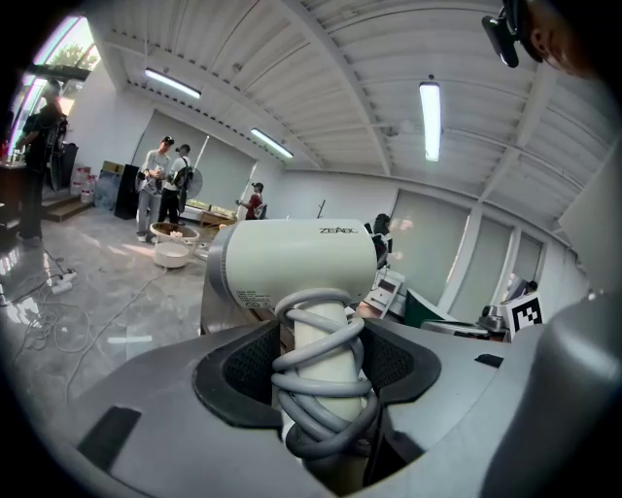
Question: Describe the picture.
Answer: A gripper holds a pale hair dryer with a grey cord coiled around it, in a bright room with a white ribbed ceiling and several people in the background.

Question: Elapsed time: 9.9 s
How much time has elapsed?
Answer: 9.9 seconds

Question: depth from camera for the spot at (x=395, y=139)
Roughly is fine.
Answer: 7 ft

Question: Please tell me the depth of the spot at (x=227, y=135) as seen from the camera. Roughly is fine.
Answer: 11 ft

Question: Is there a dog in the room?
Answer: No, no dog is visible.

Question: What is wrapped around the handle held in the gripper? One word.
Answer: Cord

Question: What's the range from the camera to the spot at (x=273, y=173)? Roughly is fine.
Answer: 16 ft

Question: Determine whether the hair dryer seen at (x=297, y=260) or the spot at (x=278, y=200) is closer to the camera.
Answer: the hair dryer seen at (x=297, y=260)

